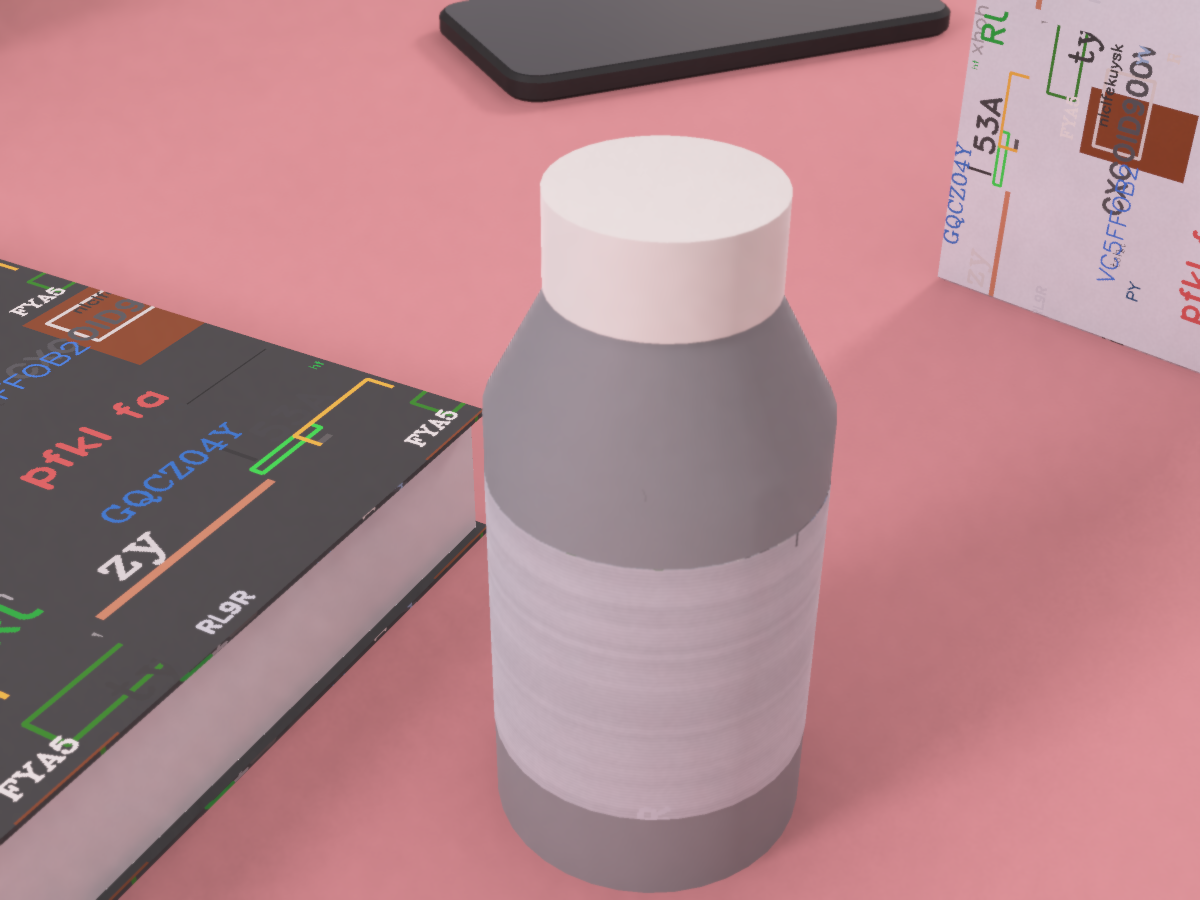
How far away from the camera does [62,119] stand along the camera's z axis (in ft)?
1.493

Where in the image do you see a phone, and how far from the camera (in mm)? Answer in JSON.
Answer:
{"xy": [666, 38], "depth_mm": 490}

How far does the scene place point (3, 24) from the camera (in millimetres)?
521

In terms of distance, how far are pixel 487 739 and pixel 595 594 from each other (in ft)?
0.207

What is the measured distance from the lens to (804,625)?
0.692 ft

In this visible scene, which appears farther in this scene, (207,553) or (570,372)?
(207,553)

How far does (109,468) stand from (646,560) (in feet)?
0.375

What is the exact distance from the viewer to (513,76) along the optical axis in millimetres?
465

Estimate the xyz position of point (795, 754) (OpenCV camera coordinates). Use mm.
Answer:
(28, 44, 227)

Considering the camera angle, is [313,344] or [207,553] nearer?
[207,553]

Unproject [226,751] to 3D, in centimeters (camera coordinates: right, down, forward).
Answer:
(-5.7, 4.6, 24.0)

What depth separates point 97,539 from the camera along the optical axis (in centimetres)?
24.8

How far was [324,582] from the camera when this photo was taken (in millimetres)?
252

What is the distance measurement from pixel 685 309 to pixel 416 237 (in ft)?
0.735

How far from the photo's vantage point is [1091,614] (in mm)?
276

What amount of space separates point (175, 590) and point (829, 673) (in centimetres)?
10.6

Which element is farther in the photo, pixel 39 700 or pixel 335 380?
pixel 335 380

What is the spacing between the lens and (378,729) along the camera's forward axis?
25.1cm
